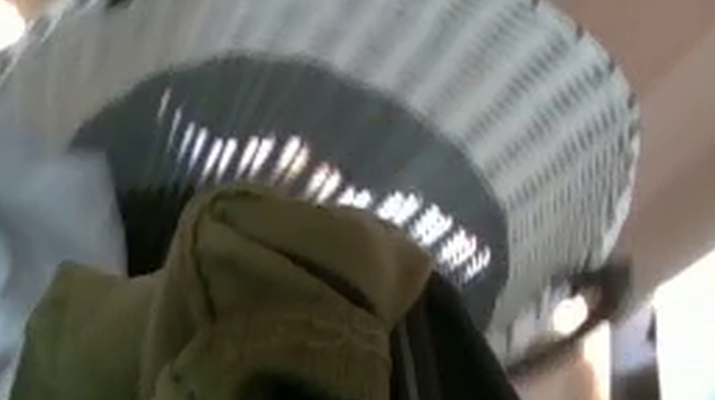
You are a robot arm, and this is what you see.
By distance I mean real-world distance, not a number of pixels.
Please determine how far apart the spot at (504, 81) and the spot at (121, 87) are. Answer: 29.2 cm
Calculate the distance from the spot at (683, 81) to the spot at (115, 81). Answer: 59.0 cm
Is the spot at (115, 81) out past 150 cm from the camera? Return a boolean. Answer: False
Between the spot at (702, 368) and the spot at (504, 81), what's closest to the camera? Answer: The spot at (504, 81)
